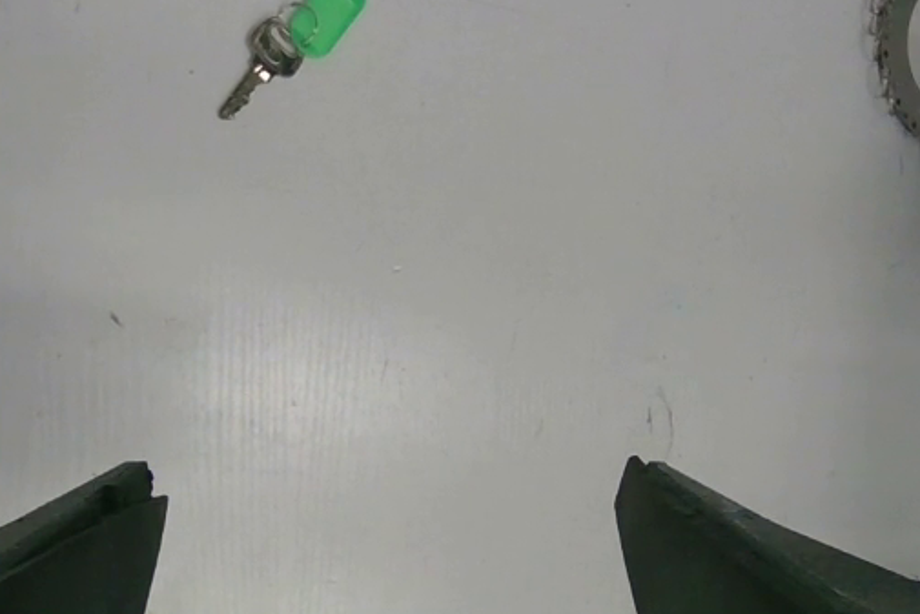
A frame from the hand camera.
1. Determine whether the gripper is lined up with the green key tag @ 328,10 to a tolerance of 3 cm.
no
